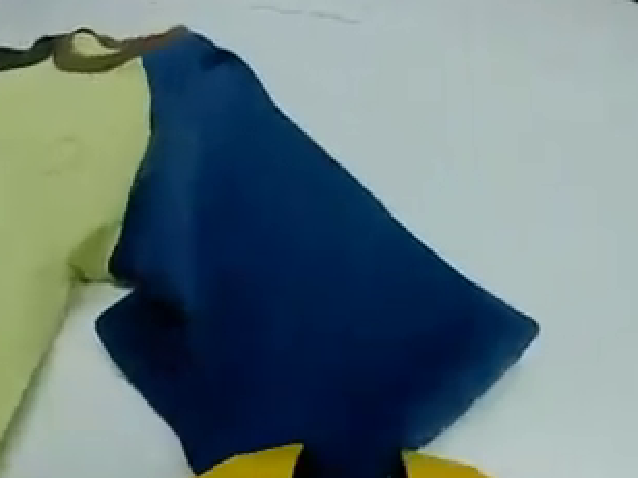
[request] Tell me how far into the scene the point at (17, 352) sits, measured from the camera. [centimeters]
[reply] 13.9 cm
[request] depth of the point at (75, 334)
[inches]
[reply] 5.9 in
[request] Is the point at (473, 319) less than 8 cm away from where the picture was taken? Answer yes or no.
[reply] no
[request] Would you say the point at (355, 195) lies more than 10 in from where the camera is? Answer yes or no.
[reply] no
